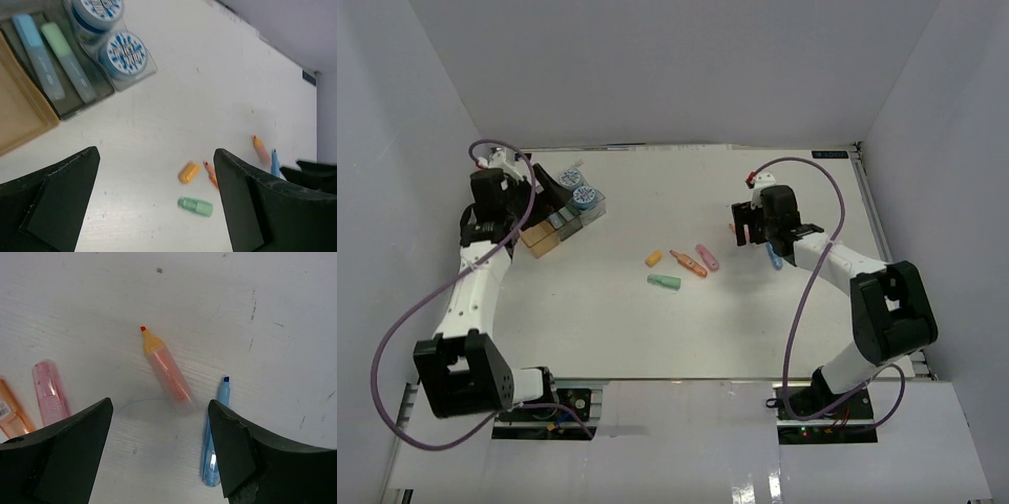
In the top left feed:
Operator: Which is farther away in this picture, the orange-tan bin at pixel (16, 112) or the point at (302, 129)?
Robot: The point at (302, 129)
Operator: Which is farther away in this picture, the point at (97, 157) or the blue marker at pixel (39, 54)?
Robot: The blue marker at pixel (39, 54)
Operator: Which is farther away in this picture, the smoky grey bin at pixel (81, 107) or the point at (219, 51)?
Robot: The point at (219, 51)
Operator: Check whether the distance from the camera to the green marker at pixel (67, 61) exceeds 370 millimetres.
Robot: No
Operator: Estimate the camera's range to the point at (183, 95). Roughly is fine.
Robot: 0.44 metres
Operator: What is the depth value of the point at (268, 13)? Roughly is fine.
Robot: 0.57 metres
